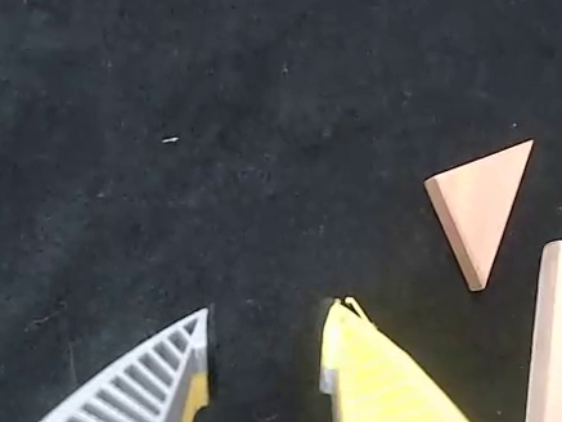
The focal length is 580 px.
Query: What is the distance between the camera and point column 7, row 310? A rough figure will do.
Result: Approx. 141 mm.
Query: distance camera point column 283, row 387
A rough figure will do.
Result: Approx. 152 mm.
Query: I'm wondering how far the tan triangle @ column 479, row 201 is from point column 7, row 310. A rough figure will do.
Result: Approx. 130 mm.
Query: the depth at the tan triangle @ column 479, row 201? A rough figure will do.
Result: Approx. 171 mm.
